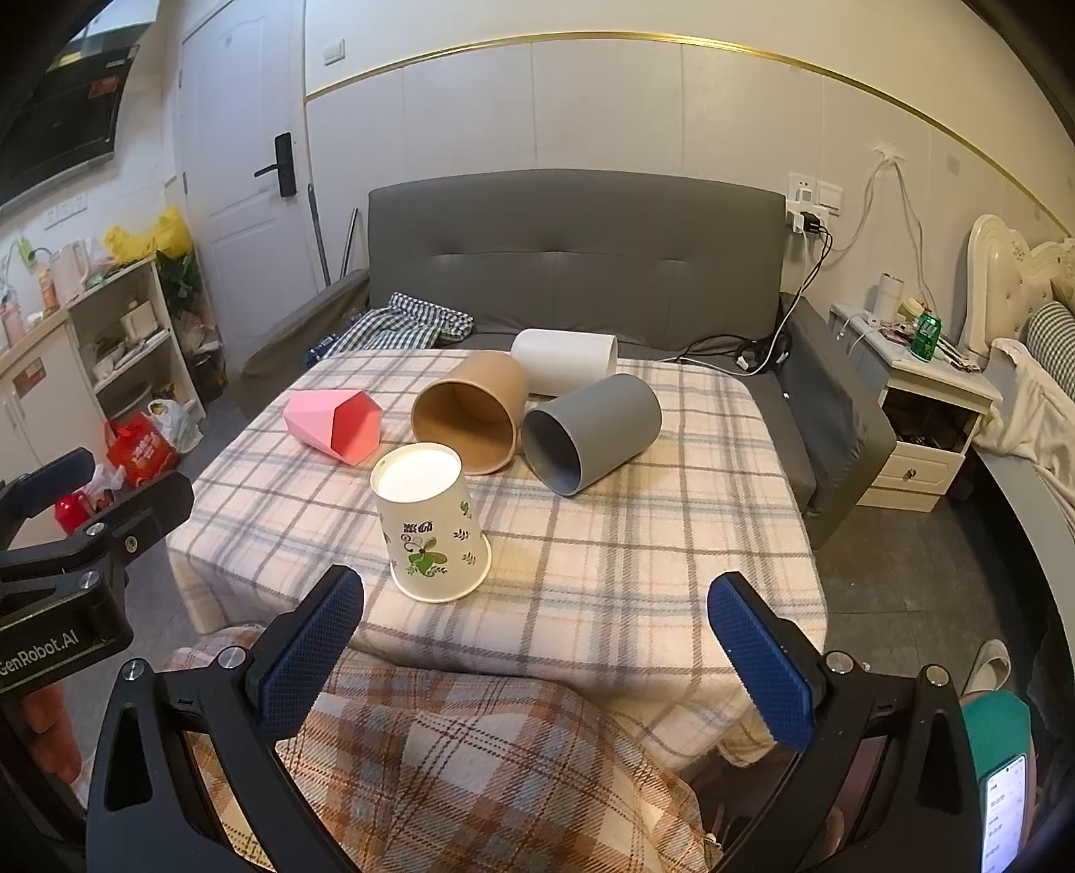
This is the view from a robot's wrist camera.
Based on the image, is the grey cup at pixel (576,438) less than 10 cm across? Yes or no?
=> Yes.
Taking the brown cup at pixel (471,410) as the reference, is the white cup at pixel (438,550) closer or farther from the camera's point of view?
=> closer
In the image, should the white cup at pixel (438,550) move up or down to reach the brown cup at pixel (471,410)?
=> up
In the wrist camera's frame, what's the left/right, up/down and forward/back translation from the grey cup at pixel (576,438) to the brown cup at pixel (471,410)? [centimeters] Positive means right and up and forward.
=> [-9.0, 3.1, 11.9]
